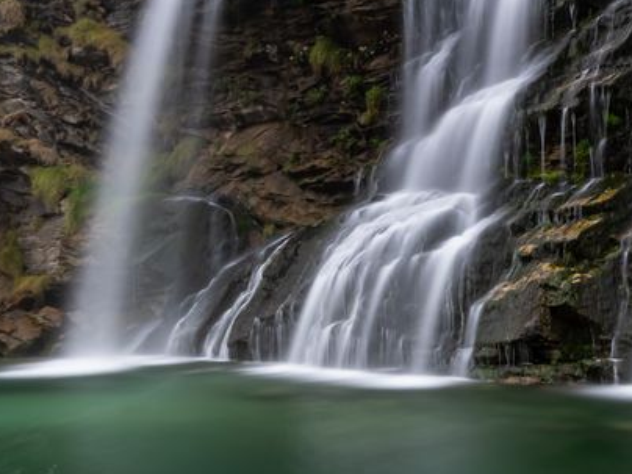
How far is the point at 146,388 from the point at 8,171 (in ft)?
36.3

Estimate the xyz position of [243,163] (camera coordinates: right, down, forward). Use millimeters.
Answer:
(-1593, -1719, 20290)

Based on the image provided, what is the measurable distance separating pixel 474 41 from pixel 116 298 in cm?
961

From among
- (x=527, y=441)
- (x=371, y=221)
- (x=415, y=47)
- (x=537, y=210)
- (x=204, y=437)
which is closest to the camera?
(x=527, y=441)

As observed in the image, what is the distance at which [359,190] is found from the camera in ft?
60.9

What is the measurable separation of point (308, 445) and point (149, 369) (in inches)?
301

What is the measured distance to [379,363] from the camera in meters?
13.5

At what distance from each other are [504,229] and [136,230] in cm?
1014

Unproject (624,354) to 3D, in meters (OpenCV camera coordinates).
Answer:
(4.00, 1.53, 10.62)

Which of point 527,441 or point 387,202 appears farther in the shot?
point 387,202

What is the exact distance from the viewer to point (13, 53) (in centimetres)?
2312

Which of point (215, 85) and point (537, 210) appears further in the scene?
point (215, 85)

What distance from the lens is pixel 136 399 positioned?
41.8 feet

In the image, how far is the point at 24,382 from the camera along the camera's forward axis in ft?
50.1

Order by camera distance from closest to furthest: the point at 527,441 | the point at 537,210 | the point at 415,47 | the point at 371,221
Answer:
the point at 527,441, the point at 537,210, the point at 371,221, the point at 415,47

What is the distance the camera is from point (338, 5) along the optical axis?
19.3 m

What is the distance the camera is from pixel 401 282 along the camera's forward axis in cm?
1368

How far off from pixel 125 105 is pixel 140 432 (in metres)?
12.7

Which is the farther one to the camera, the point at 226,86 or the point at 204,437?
the point at 226,86

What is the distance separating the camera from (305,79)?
20.1 meters

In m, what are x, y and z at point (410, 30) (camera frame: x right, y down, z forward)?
(2.11, -4.57, 18.62)

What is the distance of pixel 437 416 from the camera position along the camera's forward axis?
9798mm

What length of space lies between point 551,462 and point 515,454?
0.46 metres
